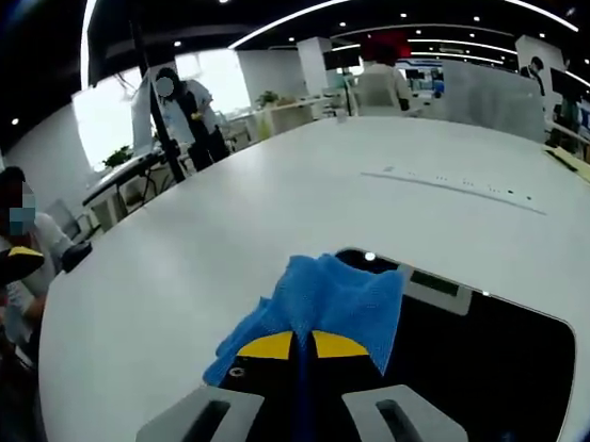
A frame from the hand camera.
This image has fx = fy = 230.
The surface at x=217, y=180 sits 18 inches from the camera.
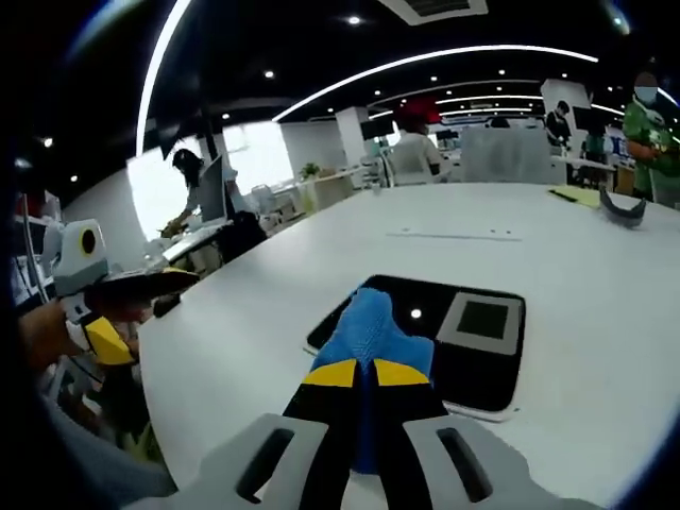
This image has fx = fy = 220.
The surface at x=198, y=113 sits 105 inches from the camera.
